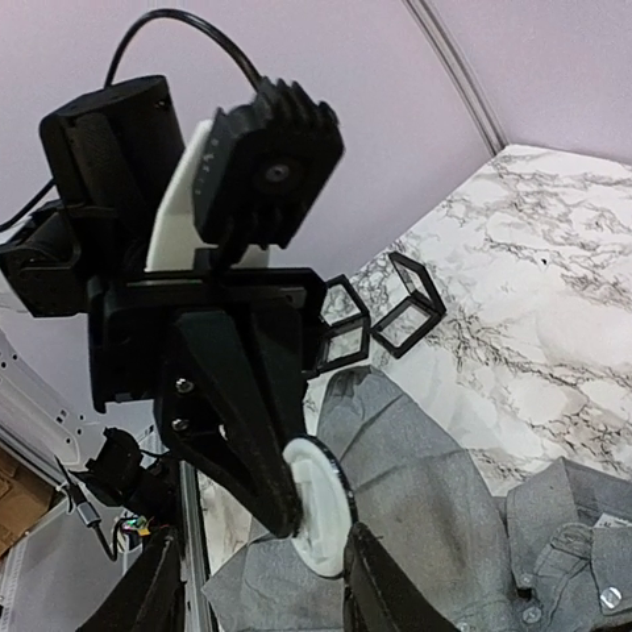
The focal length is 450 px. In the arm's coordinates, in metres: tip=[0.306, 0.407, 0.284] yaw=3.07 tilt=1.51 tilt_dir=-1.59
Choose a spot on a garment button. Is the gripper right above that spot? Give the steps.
Garment button: at (533, 612)
Where the gripper would land: below the image
Gap right in the image ≈ 0.033 m
Gap up in the image ≈ 0.020 m
Image right, in the arm's axes = (cos(yaw), sin(yaw)) = (cos(3.07), sin(3.07)) = (-0.997, 0.072)
Image up, in the arm's axes = (-sin(yaw), cos(yaw)) = (-0.072, -0.997)
Move = gap right * image right + gap up * image up = 0.033 * (-0.997, 0.072) + 0.020 * (-0.072, -0.997) = (-0.034, -0.018) m
Goal = tip + move = (0.306, 0.407) + (-0.034, -0.018) = (0.272, 0.389) m
Length of the move = sqrt((-0.034)^2 + (-0.018)^2) = 0.038 m
Lined up (within 0.02 m)? 0.038 >= 0.02, so no
